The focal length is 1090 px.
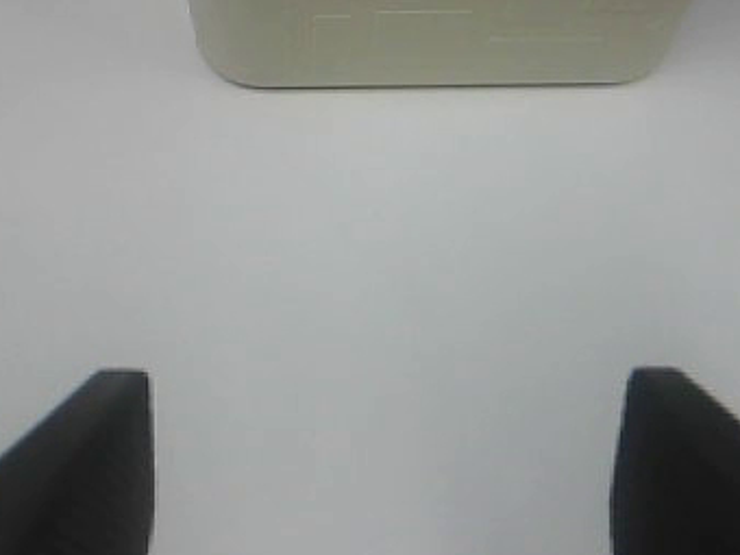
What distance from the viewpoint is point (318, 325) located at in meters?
0.368

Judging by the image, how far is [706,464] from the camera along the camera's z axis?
0.097 m

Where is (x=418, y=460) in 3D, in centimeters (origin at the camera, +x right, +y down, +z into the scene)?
(1.5, 5.6, 34.2)

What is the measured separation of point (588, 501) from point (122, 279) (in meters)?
0.168

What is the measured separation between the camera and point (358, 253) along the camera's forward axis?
0.385 metres

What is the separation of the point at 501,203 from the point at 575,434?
0.306 ft

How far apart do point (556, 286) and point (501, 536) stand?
0.304 ft

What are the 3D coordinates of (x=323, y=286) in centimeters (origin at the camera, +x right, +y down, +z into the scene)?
(-1.6, 0.3, 37.6)

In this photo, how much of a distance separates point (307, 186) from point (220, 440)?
0.342 ft

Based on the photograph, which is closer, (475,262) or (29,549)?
(29,549)

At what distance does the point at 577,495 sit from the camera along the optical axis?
0.339m

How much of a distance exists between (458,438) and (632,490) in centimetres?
23.3

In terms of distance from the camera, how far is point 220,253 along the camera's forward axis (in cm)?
38.2

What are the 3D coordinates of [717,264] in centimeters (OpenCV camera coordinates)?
(12.4, -0.5, 39.1)

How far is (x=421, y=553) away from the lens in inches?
12.85

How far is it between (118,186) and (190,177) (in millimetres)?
26

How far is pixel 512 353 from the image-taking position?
1.200ft

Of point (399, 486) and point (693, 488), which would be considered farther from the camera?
point (399, 486)

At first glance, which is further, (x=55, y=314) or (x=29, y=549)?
(x=55, y=314)

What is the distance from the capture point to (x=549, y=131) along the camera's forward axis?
42.3 centimetres

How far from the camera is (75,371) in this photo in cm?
35.3
